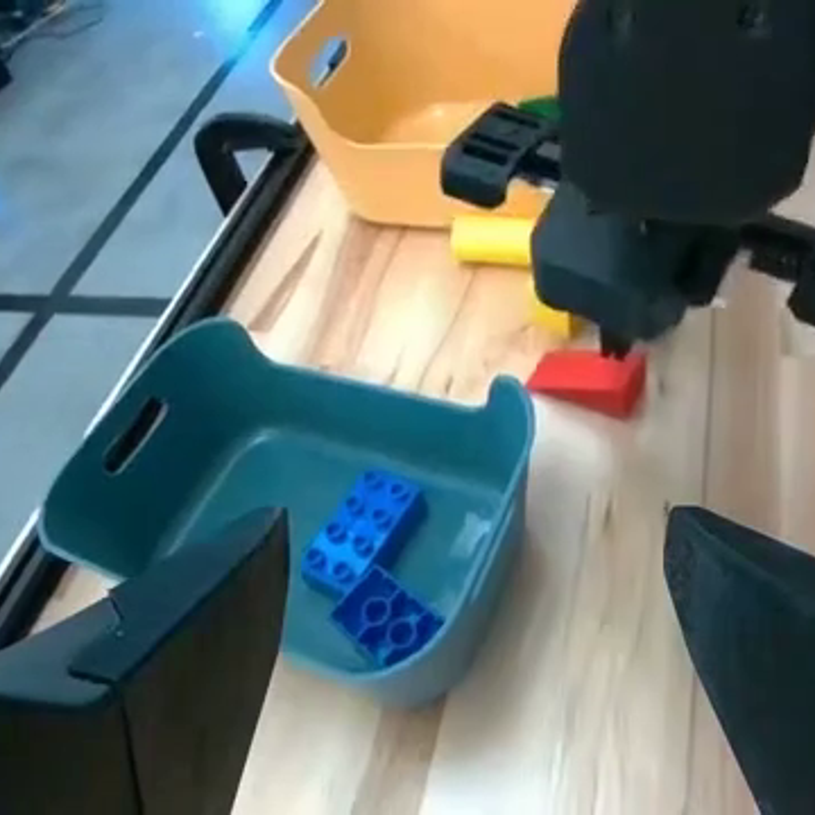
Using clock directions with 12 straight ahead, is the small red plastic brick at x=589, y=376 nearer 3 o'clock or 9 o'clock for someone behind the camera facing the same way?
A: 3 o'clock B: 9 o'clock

A

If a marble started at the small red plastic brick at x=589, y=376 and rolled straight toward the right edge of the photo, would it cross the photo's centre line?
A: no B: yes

A

